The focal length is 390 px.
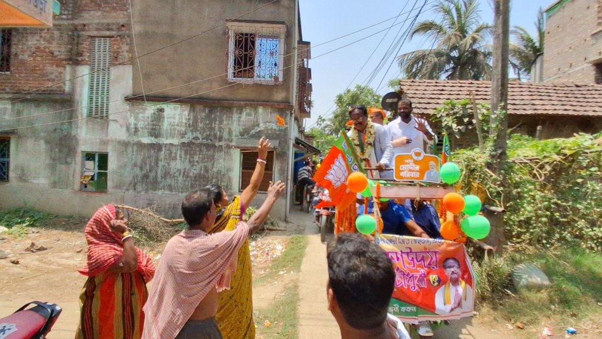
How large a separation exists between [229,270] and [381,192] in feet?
6.17

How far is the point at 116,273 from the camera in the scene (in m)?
2.88

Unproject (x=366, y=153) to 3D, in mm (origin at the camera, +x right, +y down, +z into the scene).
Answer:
(884, -219, 5268)

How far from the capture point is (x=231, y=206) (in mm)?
3195

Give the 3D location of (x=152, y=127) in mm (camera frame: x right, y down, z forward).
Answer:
(-4583, -1306, 12121)

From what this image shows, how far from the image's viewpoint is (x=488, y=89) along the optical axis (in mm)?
10358

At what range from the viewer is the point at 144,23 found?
12076 millimetres

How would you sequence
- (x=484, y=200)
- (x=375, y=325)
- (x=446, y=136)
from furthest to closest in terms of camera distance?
(x=484, y=200), (x=446, y=136), (x=375, y=325)

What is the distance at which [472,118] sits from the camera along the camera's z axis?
884 cm

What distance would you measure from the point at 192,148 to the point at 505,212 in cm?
894

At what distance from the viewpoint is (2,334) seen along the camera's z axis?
2.67 metres

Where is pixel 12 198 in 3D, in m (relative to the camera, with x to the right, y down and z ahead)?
(-9.37, 0.93, 12.83)

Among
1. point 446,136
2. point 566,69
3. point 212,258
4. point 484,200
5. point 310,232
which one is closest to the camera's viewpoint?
point 212,258

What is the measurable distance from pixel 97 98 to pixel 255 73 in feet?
17.0

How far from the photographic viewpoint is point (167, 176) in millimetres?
12079

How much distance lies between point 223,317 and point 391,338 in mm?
2320

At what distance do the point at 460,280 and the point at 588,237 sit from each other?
13.1 feet

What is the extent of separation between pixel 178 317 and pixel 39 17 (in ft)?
11.9

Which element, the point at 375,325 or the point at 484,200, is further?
the point at 484,200

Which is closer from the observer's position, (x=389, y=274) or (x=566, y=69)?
(x=389, y=274)

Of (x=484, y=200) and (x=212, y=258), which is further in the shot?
(x=484, y=200)

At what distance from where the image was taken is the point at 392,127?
5.25 metres

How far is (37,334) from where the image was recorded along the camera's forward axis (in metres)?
2.89
